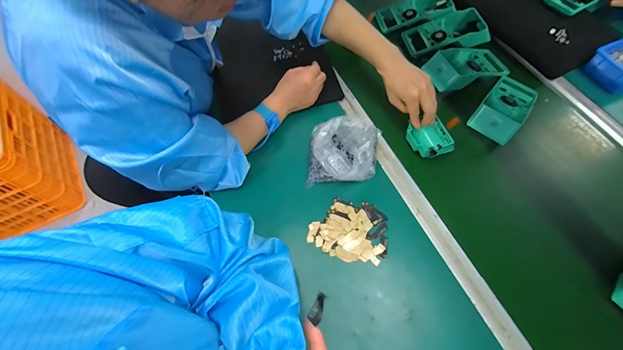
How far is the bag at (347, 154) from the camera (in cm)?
51.6
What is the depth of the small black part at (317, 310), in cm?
30.3
